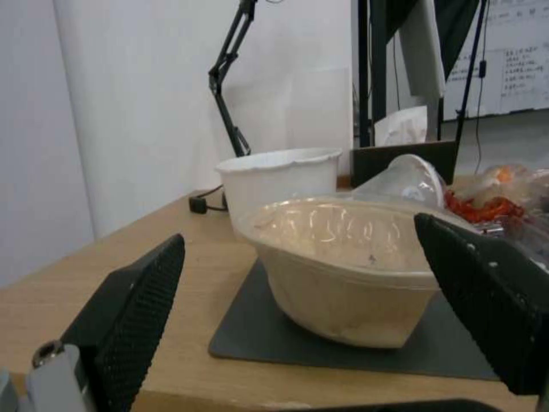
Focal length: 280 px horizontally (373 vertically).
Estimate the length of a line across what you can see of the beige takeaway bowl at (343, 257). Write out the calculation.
Actual span ≈ 12.5 cm
Edge pixels: (317, 333), (364, 201)
Span in pixels = √((364 - 317)² + (333 - 201)²) = 140 px
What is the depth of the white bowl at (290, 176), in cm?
44.3
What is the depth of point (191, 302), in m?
0.30
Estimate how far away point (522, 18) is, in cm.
204.3
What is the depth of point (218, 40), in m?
0.79
